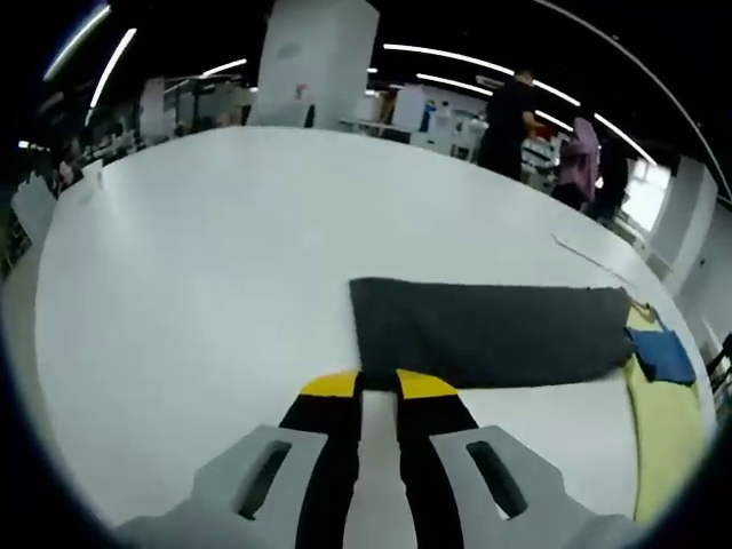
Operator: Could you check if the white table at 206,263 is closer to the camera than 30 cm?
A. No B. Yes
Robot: B
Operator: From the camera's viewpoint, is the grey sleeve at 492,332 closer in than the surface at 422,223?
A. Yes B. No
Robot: A
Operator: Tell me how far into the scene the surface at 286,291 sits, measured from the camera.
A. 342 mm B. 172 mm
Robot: B
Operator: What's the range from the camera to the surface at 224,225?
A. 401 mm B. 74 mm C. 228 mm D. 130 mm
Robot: C
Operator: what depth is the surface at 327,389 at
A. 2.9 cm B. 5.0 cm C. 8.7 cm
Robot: C
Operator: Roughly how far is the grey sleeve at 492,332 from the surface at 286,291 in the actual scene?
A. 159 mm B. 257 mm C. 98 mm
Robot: A
